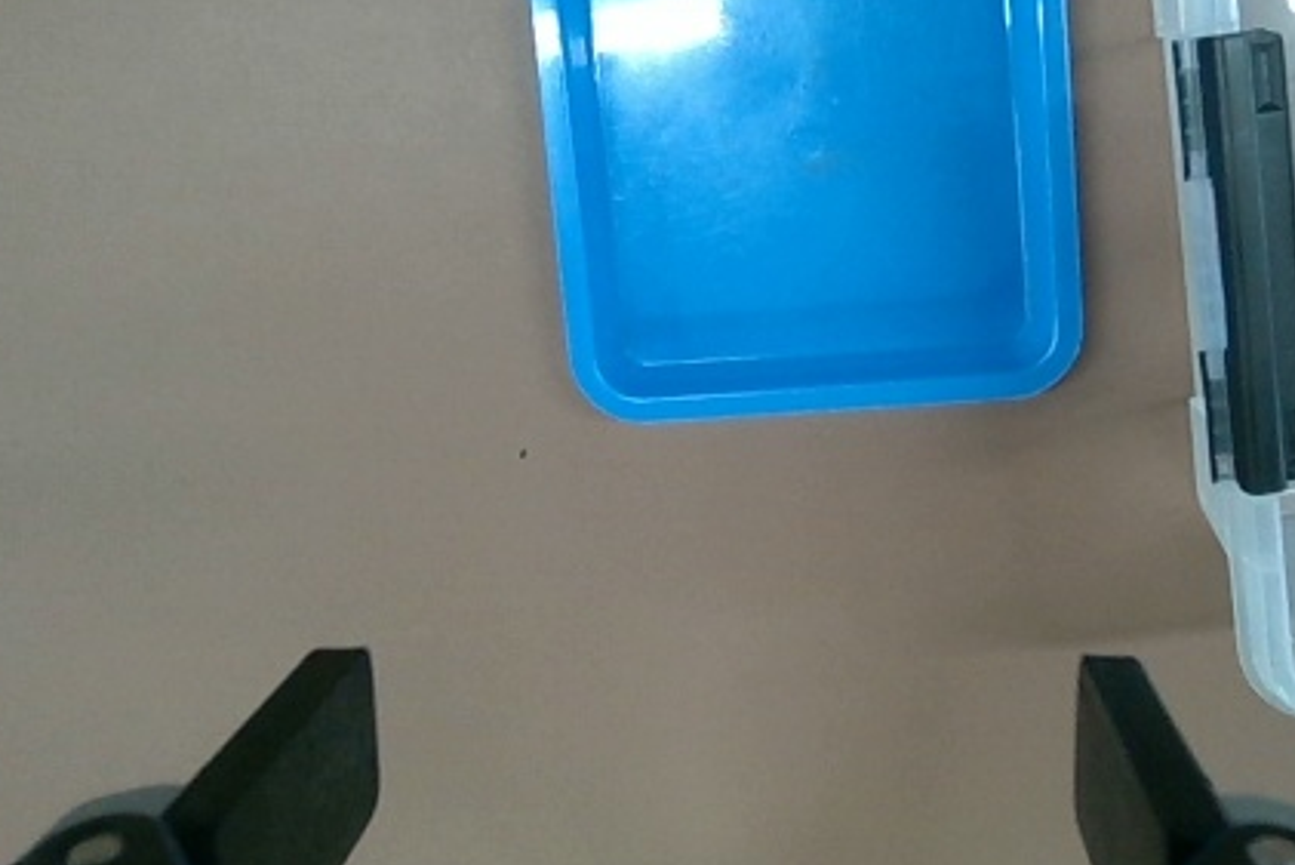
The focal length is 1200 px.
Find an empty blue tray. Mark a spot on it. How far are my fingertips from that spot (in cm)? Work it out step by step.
Where the fingertips would meet: pixel (725, 726), depth ~ 16.4 cm
Empty blue tray: pixel (792, 63), depth ~ 61.8 cm
Ahead = object depth - fingertip depth = 61.8 - 16.4 = 45.4 cm
Right of the fingertips ~ 0.6 cm
Down from the fingertips ~ -17.2 cm
Distance = sqrt(ahead**2 + right**2 + down**2) = sqrt(45.4**2 + 0.6**2 + (-17.2)**2) = 48.6 cm
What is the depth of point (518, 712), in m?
0.677
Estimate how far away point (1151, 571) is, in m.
0.646
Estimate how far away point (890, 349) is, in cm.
63.6
